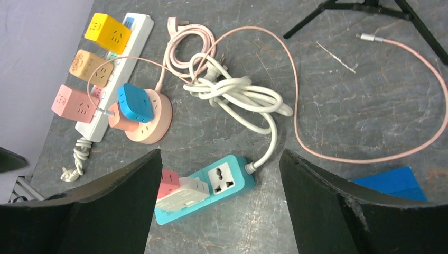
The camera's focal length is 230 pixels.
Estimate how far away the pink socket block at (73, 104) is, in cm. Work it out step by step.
Real span ≈ 6.1 cm
Opposite edges: (69, 118), (79, 90)
Span in pixels = √((79 − 69)² + (118 − 90)²) = 30 px
Distance = focal length × real span ÷ span in pixels = 230 × 6.1 ÷ 30 = 46.8 cm
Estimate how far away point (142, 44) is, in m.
0.51
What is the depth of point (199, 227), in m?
0.34
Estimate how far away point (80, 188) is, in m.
0.08
